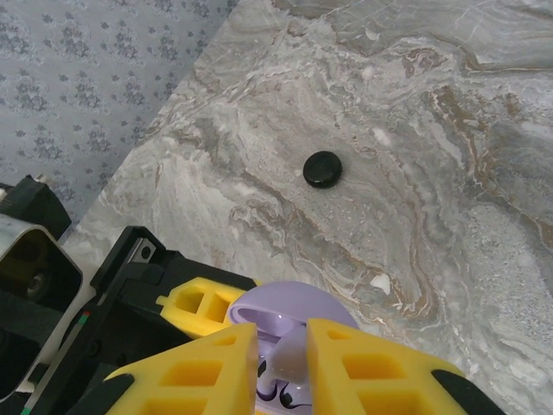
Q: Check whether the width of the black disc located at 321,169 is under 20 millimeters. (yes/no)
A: no
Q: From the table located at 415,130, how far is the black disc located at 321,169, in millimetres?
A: 119 millimeters
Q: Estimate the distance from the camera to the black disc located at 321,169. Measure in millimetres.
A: 411 millimeters
